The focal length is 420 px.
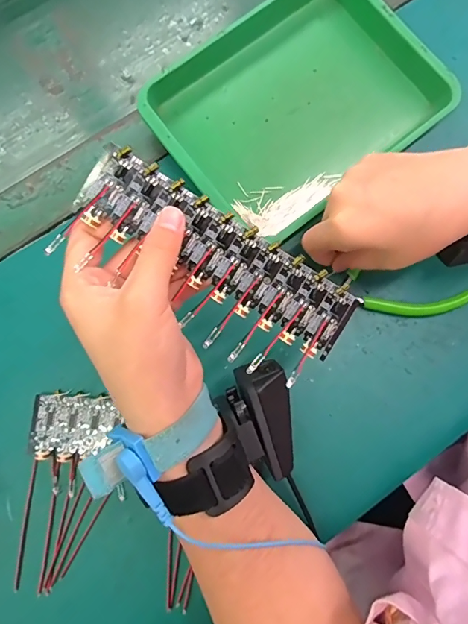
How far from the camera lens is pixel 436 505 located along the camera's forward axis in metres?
0.250

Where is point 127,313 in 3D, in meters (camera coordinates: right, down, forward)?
(-0.050, 0.000, 0.199)

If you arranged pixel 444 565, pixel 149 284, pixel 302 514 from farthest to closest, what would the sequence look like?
pixel 302 514, pixel 444 565, pixel 149 284

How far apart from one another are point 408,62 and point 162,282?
0.290 meters

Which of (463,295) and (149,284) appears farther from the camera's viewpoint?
(463,295)

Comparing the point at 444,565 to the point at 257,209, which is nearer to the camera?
the point at 444,565

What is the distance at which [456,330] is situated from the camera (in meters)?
0.324

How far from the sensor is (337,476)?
0.311 m

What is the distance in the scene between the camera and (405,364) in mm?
323

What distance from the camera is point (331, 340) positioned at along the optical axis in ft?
0.819

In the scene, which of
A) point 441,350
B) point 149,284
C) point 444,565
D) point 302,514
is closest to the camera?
point 149,284

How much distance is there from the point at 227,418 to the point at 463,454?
24.6 centimetres

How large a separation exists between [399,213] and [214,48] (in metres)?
0.219

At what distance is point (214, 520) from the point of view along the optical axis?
0.226 meters

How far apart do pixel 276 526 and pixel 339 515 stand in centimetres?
7.7

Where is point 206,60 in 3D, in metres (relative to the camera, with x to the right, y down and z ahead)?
(-0.023, -0.209, 0.340)

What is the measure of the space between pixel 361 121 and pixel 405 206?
13.8 centimetres

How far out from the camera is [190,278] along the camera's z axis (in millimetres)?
231

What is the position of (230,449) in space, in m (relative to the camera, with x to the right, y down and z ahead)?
(-0.002, 0.071, 0.226)

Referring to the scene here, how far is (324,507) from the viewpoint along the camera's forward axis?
11.90 inches

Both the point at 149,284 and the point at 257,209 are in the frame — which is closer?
the point at 149,284

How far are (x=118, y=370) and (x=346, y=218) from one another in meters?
0.157

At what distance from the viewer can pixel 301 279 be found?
24.1cm
